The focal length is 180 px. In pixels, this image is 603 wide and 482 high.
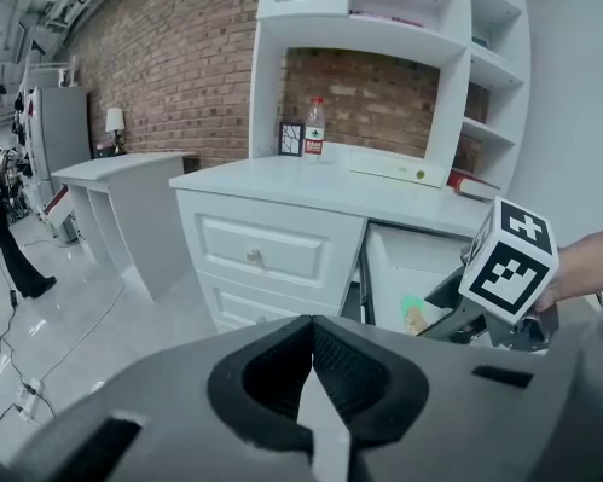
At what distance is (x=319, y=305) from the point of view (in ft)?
1.323

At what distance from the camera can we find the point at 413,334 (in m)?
0.200

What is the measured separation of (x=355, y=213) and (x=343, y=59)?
835 millimetres

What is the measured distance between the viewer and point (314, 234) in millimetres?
318

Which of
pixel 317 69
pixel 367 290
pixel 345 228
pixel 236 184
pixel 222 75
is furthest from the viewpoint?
pixel 222 75

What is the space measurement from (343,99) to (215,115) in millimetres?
706

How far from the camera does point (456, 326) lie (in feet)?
0.478

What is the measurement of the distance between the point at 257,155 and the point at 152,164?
583 mm

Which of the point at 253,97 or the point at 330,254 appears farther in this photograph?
the point at 253,97

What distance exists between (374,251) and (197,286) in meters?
1.146

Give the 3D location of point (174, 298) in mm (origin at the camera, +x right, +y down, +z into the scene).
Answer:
(-761, 359, 964)

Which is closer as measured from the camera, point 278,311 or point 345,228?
point 345,228

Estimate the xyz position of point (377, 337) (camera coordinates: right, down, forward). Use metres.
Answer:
(0.036, 0.047, 0.078)

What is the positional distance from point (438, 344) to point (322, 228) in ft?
0.833

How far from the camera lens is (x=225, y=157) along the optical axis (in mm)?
965

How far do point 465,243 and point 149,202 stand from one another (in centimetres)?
122.1

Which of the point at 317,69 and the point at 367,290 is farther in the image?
the point at 317,69

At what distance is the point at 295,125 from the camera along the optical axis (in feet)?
2.345

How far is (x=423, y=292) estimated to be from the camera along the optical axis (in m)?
0.291

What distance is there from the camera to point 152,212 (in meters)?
0.804

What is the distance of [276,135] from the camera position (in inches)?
29.96

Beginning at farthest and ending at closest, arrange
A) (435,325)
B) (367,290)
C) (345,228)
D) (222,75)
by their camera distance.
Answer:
(222,75) → (345,228) → (367,290) → (435,325)

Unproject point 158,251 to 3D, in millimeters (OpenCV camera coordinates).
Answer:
(-813, 74, 900)
